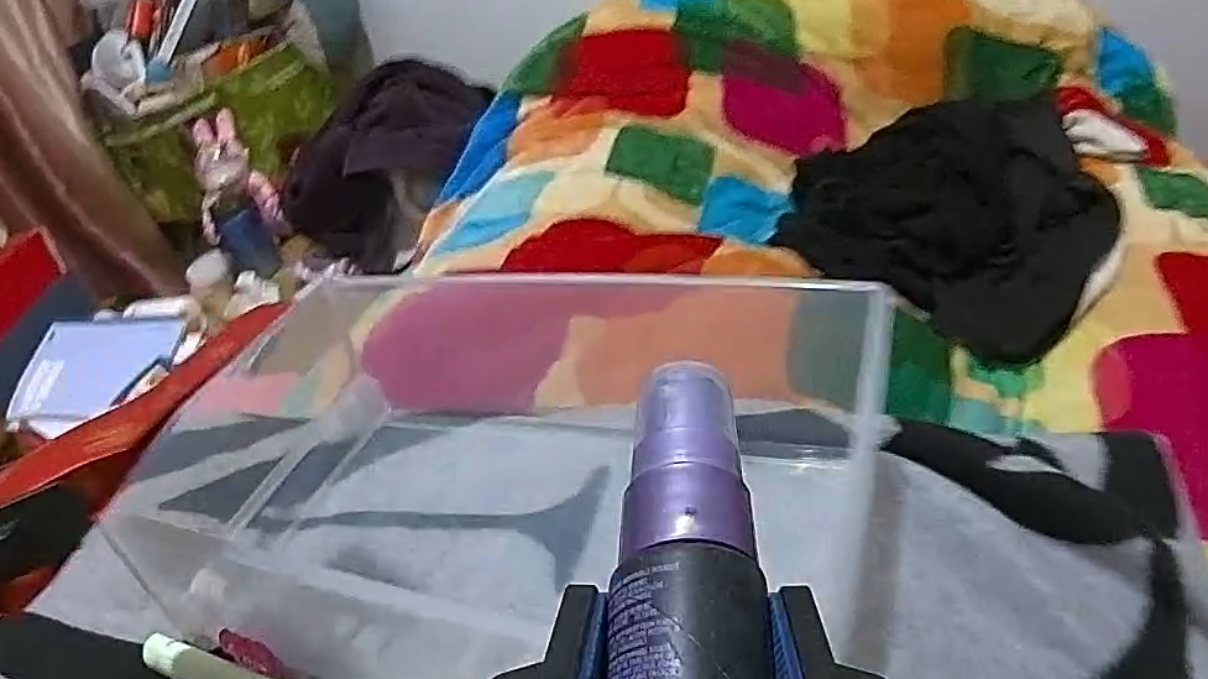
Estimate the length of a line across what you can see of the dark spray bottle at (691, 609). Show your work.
Actual size ≈ 2.5 cm
Edge pixels: (602, 612), (772, 607)
Apparent size = √((772 − 602)² + (612 − 607)²) = 170 px
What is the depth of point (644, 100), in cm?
75.4
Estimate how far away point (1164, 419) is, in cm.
42.0
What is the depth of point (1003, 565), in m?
0.237
